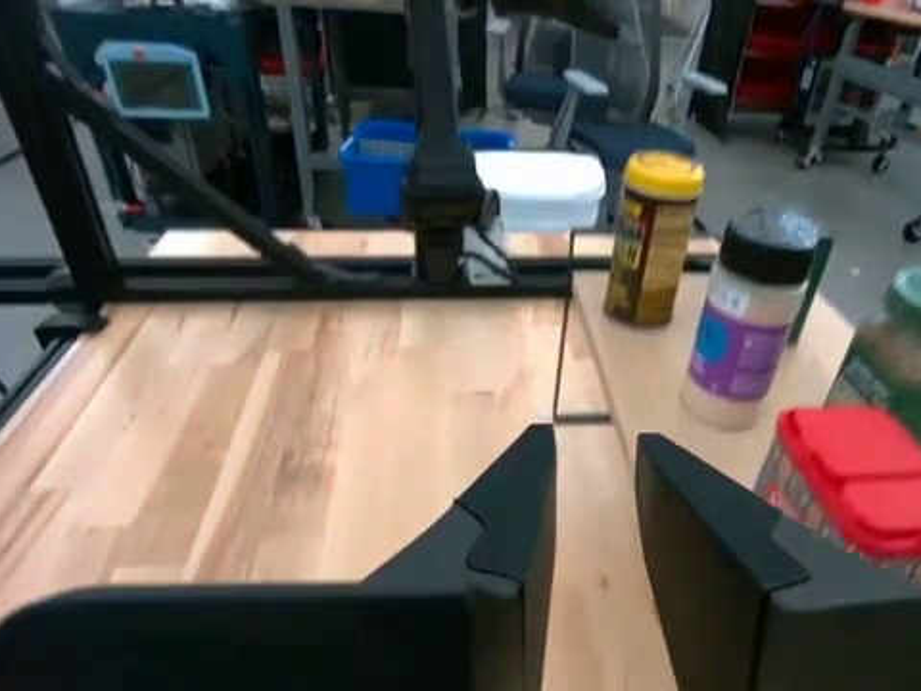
> If I nudge the yellow lid away from the green jar, which way does it travel in the photo, left or right?
left
> Sorting detections by x descending, would the yellow lid come before or after an object sitting exactly at the image centre?
before
> Gust hitting the green jar on its outward-facing side: would it move right or left in the photo?
left
